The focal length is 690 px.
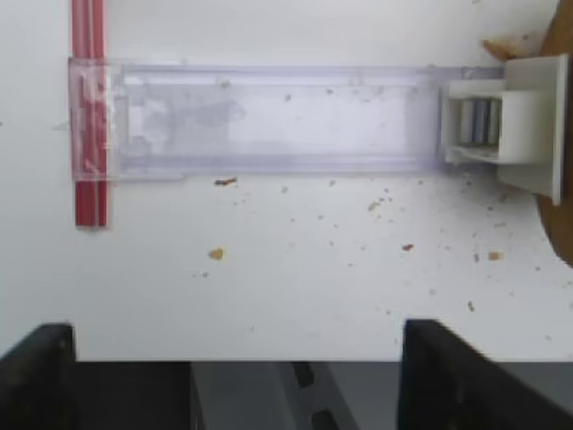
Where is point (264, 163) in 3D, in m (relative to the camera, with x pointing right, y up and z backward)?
(-0.007, 0.017, -0.232)

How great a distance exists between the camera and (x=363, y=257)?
24.4cm

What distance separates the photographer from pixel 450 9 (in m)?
0.23

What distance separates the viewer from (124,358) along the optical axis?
240 millimetres

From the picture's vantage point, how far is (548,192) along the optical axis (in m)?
0.20

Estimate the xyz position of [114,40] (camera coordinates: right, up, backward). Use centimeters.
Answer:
(-5.5, 5.6, -21.9)

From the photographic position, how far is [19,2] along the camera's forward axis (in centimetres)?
21.3

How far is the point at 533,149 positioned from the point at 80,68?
0.14m

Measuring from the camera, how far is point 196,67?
22.4 cm

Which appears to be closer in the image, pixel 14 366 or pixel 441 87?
pixel 14 366

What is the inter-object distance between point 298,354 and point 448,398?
0.15 meters

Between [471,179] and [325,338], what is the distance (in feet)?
0.24

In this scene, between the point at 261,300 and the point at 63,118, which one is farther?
the point at 261,300

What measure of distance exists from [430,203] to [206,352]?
0.307ft

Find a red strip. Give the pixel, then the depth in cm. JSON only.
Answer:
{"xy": [87, 60], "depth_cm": 21.8}

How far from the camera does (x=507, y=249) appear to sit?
0.25 metres

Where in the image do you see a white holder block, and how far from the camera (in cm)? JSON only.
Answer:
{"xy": [518, 122], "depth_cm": 19.5}

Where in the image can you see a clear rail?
(254,117)

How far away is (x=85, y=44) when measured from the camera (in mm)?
218
